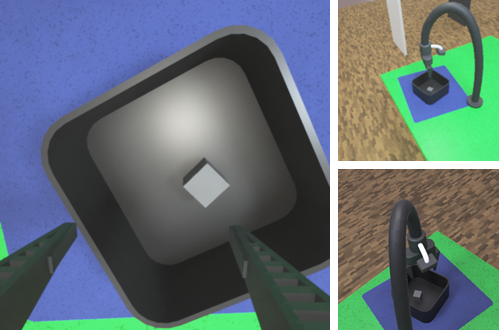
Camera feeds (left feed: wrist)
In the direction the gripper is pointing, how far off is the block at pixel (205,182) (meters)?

0.090 m.

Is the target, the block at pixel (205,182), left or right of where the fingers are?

Right.

